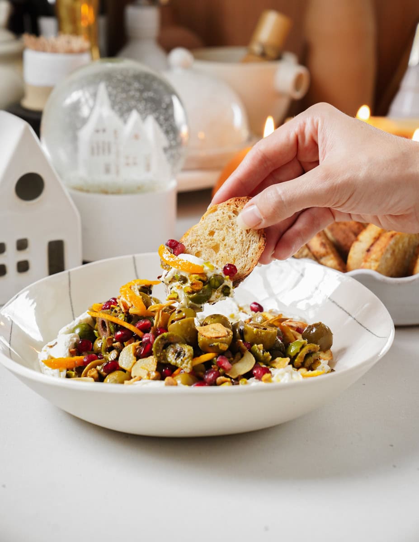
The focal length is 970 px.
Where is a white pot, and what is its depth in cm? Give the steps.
Position in the image: (257, 81)
Edges: (192, 51), (298, 99)
Span in pixels = √((298 - 192)² + (99 - 51)²) = 116 px
Actual span ≈ 11.6 cm
Depth = focal length · actual span / span in pixels = 970 · 11.6 / 116 = 97.0 cm
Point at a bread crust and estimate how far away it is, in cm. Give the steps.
Position in the image: (226, 239)
Edges: (200, 220), (257, 262)
Span in pixels = √((257 - 200)² + (262 - 220)²) = 71 px
Actual span ≈ 4.6 cm
Depth = focal length · actual span / span in pixels = 970 · 4.6 / 71 = 62.8 cm
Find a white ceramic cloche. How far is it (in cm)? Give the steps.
Position in the image: (208, 113)
Edges: (181, 48), (227, 161)
Span in pixels = √((227 - 181)² + (161 - 48)²) = 122 px
Actual span ≈ 11.2 cm
Depth = focal length · actual span / span in pixels = 970 · 11.2 / 122 = 89.0 cm
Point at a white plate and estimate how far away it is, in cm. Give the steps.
Position in the image: (196, 179)
Edges: (177, 182), (219, 175)
Span in pixels = √((219 - 177)² + (182 - 175)²) = 43 px
Actual span ≈ 3.9 cm
Depth = focal length · actual span / span in pixels = 970 · 3.9 / 43 = 88.0 cm
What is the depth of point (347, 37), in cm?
101.3
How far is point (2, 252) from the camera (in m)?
0.720
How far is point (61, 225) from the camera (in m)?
0.730
